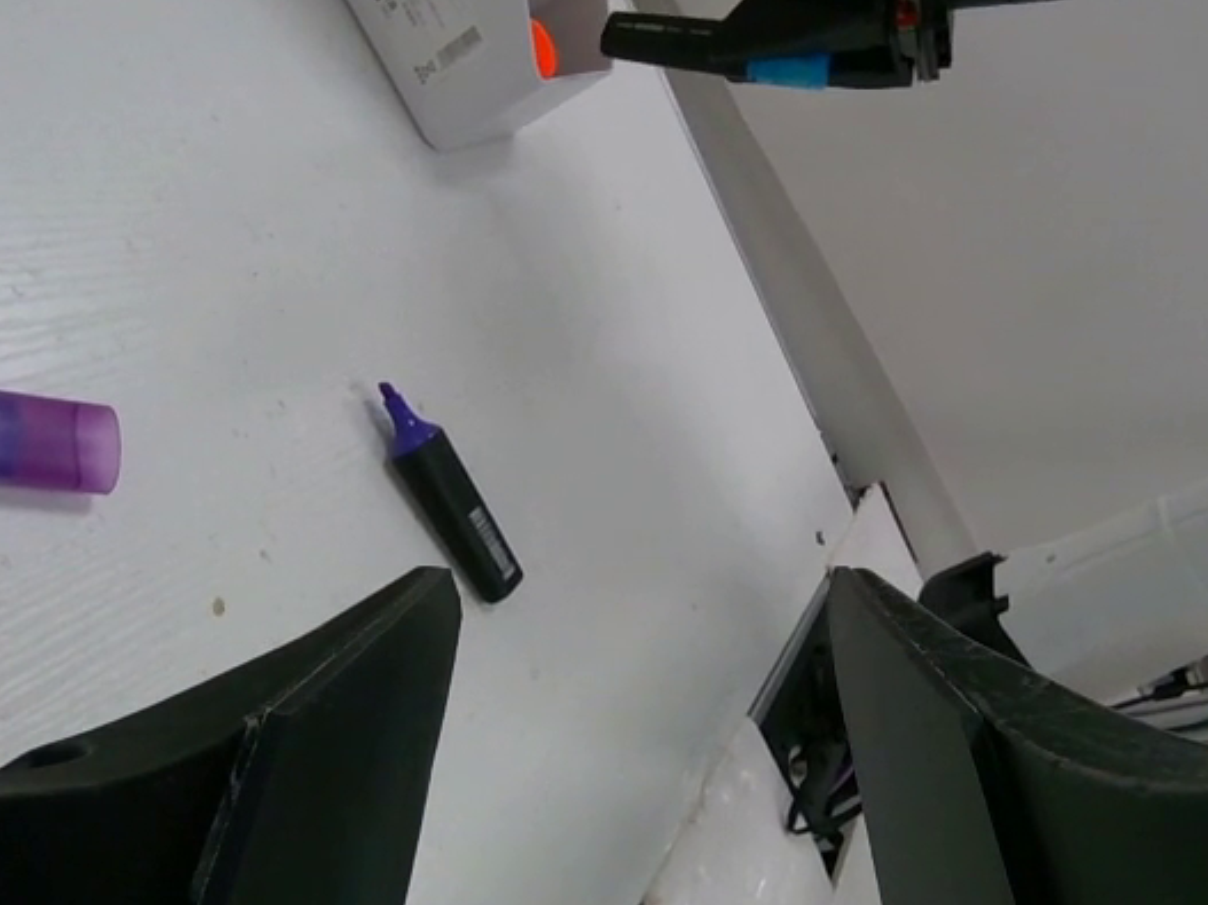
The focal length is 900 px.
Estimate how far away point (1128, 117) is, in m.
0.725
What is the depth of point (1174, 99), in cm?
71.4
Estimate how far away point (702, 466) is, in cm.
57.9
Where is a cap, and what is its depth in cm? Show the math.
Position in the image: (44, 438)
Opposite edges: (39, 492), (51, 396)
Span in the image = √((51 − 39)² + (492 − 396)²) = 97 px
Real span ≈ 2.6 cm
Distance from the camera = focal length × real span / span in the image = 900 × 2.6 / 97 = 24.1 cm
